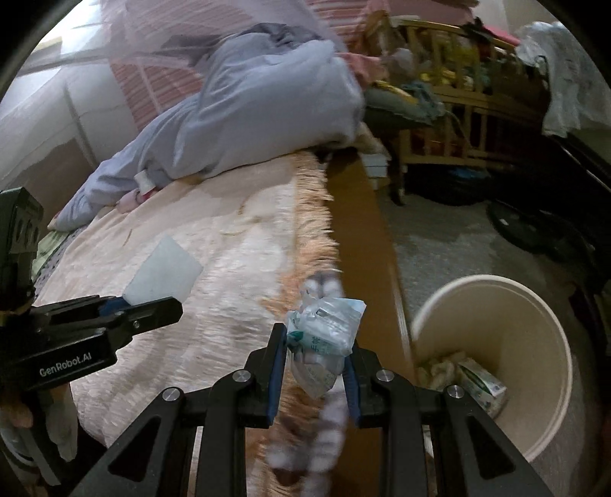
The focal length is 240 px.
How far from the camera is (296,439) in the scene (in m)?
0.120

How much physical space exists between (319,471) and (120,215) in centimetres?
82.6

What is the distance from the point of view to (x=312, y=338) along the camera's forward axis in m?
0.102

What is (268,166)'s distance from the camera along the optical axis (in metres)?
0.367

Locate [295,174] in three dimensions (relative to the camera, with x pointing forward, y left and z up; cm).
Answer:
(33.1, 1.8, 14.4)

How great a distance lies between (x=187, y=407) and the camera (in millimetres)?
61

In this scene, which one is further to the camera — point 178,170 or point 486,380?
point 178,170

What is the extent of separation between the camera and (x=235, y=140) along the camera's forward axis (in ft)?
1.067

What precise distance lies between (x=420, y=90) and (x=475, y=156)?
0.391m

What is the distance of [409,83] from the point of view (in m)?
0.587

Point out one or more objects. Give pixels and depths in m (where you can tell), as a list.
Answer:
- cream waste bin (535, 382)
- green-white carton (481, 382): 0.284 m
- wooden cot (451, 103): 0.602 m
- orange fringe (313, 214): 0.260 m
- brown bed frame rail (367, 245): 0.238 m
- blue-grey duvet (248, 115): 0.291 m

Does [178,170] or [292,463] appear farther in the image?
[178,170]

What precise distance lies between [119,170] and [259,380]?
2.762ft

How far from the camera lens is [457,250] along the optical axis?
0.759m

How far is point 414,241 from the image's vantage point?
831mm

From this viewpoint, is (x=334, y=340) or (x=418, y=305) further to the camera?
(x=418, y=305)

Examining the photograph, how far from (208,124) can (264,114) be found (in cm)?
10.1

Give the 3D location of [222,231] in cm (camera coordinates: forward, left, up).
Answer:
(31.5, 12.0, 5.5)
